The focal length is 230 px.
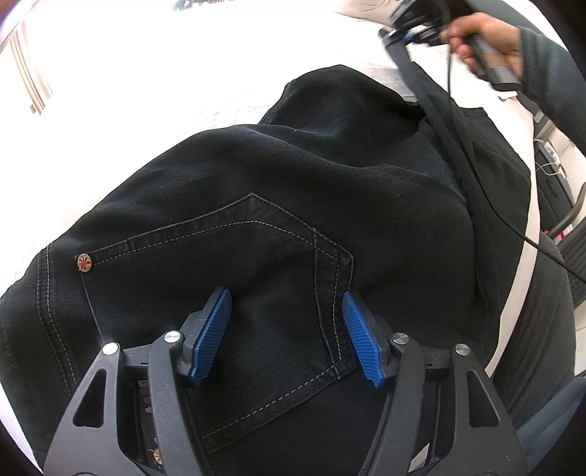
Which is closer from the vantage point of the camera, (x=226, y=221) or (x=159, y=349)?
(x=159, y=349)

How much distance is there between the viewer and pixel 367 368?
0.247 feet

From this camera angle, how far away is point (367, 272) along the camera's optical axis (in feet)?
0.409

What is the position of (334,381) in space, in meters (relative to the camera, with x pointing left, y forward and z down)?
(-0.025, 0.103, 0.077)

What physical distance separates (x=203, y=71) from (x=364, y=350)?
1.597ft

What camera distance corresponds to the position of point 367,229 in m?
0.128

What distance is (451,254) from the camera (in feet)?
0.408

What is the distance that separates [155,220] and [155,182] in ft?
0.094

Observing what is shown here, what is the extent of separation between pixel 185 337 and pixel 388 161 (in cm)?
18.2

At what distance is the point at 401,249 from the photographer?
0.411ft

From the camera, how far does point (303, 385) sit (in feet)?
0.331

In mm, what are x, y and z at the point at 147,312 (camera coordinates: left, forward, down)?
(81, 108, 42)

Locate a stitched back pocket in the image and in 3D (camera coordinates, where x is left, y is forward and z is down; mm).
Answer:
(227, 278), at (34, 123, 22)

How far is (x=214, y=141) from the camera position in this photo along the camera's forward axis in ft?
0.443

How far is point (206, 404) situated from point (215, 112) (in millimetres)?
316

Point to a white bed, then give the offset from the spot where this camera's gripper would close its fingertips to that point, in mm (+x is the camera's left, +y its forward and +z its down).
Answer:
[146,73], offset (327, 208, -417)

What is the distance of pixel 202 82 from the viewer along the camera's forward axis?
1.000 feet

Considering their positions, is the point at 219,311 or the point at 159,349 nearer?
the point at 159,349

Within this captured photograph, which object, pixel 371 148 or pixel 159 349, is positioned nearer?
pixel 159 349

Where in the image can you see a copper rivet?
(83, 263)
